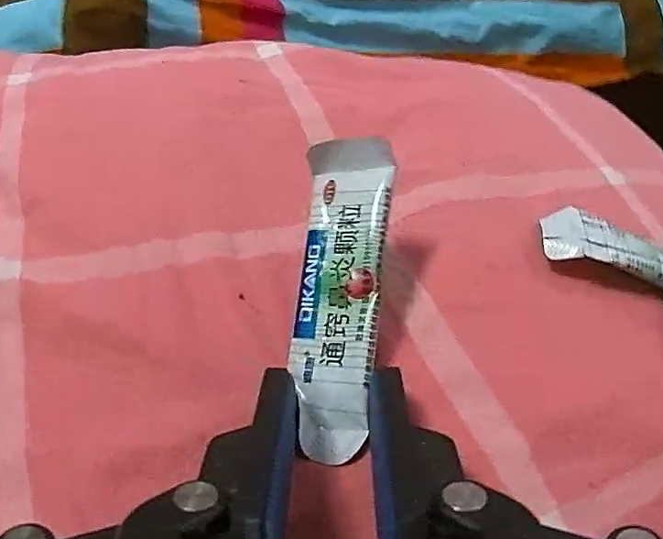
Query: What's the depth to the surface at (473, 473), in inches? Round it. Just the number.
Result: 4
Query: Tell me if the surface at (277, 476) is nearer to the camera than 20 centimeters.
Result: yes
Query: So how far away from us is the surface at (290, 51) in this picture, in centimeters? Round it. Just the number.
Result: 23
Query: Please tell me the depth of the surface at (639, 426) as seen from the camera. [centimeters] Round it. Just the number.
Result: 13
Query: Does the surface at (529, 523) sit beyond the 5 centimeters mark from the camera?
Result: yes
